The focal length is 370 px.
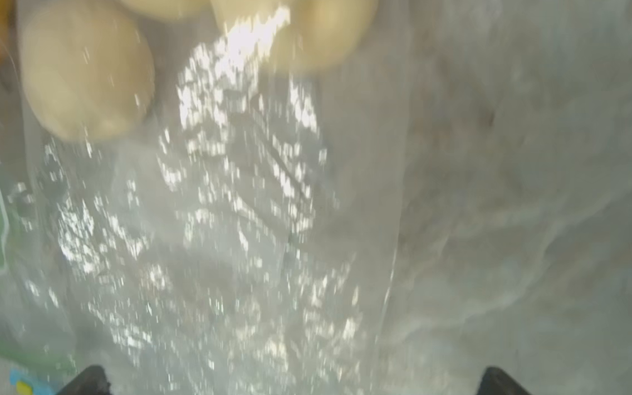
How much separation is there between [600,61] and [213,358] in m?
0.241

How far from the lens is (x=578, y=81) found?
0.165 metres

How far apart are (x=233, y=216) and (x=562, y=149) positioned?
0.168 m

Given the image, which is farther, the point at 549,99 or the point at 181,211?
the point at 181,211

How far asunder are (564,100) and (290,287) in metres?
0.156

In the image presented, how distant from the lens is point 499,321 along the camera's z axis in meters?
0.178

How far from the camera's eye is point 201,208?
0.229 metres

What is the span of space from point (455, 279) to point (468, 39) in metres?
0.106

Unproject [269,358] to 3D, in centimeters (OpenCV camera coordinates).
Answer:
(-2.7, 8.3, 21.6)

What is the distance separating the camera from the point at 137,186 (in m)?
0.247

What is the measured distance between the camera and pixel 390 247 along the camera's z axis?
19.3cm

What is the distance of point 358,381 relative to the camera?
20.0cm

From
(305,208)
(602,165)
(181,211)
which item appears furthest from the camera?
(181,211)

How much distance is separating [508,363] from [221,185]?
16.8 centimetres

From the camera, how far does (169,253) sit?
239 millimetres

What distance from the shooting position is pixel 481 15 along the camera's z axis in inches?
6.94

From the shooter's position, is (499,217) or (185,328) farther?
(185,328)

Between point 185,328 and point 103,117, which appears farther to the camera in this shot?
point 185,328

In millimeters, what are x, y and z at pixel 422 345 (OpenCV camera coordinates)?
(50, 65, 189)

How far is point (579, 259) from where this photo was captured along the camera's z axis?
0.547 ft

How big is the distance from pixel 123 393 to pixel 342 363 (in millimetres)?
161

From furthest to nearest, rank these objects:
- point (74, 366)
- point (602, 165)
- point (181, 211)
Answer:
point (74, 366)
point (181, 211)
point (602, 165)

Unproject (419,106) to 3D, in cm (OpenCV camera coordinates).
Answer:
(5.1, -4.2, 18.7)
